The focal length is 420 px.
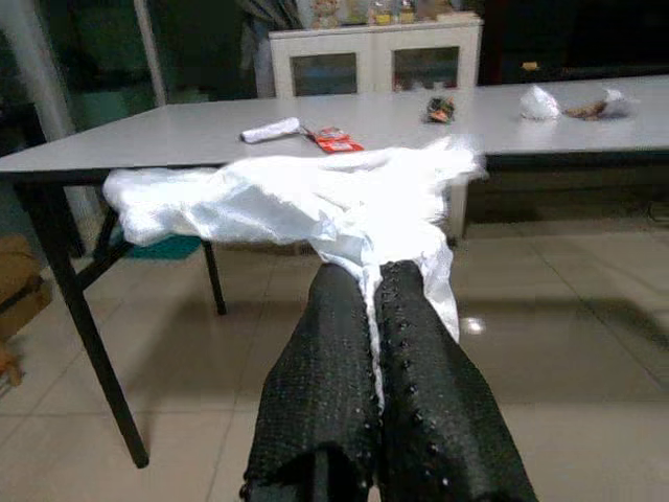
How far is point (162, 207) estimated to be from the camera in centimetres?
12.1

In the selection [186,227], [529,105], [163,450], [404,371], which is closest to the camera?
[404,371]

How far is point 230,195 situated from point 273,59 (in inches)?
59.05

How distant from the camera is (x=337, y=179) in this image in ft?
0.416

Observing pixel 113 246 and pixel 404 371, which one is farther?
pixel 113 246

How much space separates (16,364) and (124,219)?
4.439 ft

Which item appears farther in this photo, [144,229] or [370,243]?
[144,229]

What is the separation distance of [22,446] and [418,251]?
125.3 cm

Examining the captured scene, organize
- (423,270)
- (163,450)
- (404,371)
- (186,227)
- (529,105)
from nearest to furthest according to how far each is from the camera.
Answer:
(404,371) → (423,270) → (186,227) → (529,105) → (163,450)

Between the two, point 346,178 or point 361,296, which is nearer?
point 361,296

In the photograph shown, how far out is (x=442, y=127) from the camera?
72.6 centimetres

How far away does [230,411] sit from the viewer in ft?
3.435

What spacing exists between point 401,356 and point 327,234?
47mm

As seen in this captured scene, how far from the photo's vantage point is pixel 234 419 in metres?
1.025

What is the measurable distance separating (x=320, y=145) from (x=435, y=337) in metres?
0.614

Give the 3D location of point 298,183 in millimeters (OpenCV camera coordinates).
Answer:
(-10, -17, 120)

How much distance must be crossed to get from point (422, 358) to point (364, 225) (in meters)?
0.049

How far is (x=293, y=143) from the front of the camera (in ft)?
2.275

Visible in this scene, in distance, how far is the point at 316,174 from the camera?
0.419ft

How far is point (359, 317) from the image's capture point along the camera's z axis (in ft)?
0.229

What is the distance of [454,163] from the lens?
13.2 centimetres

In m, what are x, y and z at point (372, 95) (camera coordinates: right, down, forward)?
(0.107, -0.391, 1.101)

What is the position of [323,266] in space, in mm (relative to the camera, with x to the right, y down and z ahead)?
(-2, 5, 97)
